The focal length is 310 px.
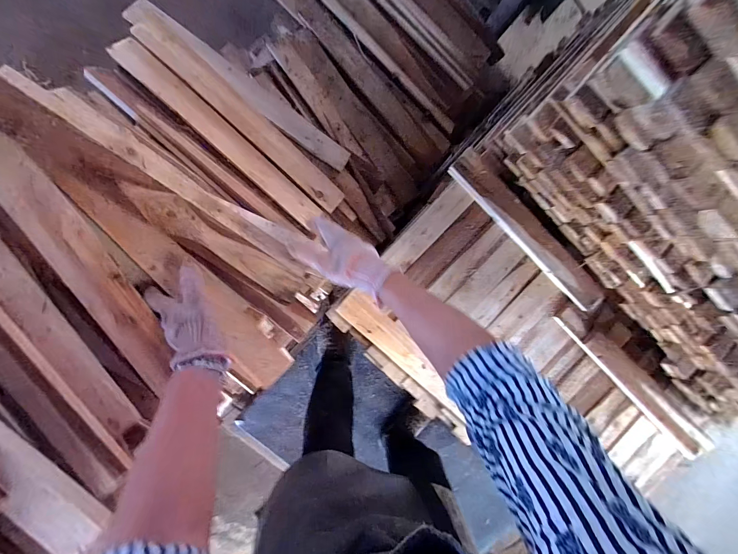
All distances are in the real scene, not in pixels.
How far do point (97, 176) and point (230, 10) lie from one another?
5.953ft

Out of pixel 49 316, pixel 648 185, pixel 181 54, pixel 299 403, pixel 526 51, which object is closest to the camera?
pixel 49 316

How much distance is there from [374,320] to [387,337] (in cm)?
5.0

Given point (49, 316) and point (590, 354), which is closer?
point (49, 316)

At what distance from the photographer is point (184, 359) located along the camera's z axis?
385 millimetres

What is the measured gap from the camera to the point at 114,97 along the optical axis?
582mm

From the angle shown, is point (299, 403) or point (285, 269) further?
point (299, 403)

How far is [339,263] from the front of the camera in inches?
16.83

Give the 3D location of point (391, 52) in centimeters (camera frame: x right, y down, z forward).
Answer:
(6.1, -61.8, 86.4)

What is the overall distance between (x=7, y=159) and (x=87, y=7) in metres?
1.976

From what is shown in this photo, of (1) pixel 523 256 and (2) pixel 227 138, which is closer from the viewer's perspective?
(2) pixel 227 138

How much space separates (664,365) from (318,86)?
3.698 ft

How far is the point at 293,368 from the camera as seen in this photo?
3.538 ft

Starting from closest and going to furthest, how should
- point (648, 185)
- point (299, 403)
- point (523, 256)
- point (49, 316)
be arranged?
1. point (49, 316)
2. point (648, 185)
3. point (523, 256)
4. point (299, 403)

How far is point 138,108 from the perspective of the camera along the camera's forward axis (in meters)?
0.585

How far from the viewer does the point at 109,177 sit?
0.446 metres

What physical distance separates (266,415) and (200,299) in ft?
2.654

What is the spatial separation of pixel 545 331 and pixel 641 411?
0.333 meters

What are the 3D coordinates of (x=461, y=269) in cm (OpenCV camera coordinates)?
(21.8, -1.7, 74.0)

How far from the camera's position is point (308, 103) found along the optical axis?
79.6 centimetres

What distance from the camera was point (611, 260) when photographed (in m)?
0.709

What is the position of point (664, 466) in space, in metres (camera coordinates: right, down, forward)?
(0.773, 0.495, 0.821)

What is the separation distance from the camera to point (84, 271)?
428 mm
